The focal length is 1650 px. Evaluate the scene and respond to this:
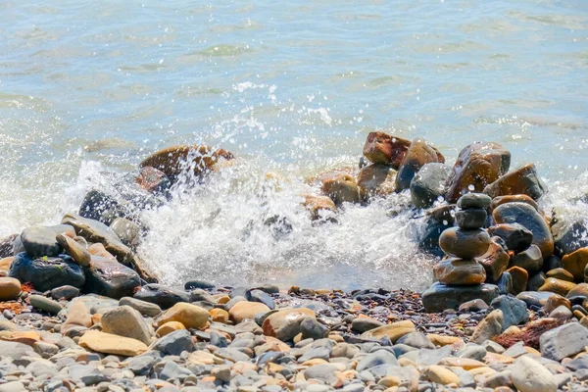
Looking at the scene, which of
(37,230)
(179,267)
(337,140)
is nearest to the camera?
(37,230)

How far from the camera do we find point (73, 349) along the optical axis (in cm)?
781

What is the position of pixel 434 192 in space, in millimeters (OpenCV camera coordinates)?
(1244, -30, 14594)

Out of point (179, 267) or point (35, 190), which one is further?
point (35, 190)

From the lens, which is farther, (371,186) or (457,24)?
(457,24)

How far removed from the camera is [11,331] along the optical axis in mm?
8254

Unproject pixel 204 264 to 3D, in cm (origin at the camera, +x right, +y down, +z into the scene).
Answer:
(-73, 55, 1343)

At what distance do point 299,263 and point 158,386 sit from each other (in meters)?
6.70

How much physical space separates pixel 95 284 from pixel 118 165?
8.22 m

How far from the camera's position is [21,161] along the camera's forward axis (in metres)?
19.2

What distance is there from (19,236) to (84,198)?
3192mm

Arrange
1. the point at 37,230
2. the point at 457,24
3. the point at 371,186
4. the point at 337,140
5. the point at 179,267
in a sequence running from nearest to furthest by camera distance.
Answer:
the point at 37,230
the point at 179,267
the point at 371,186
the point at 337,140
the point at 457,24

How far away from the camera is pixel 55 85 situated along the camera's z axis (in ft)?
79.0

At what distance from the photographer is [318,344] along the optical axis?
26.9 ft

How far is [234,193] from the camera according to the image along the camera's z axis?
16.0m

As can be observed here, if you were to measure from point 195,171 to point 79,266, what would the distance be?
620 cm

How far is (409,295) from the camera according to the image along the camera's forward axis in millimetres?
11576

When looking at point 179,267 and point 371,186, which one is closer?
point 179,267

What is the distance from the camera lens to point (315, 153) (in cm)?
1920

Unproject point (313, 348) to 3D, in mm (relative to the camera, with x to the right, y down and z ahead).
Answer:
(94, 747, 8084)

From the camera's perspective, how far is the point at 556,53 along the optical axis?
25.1 metres

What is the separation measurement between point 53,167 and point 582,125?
21.1ft

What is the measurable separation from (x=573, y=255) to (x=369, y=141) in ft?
15.8
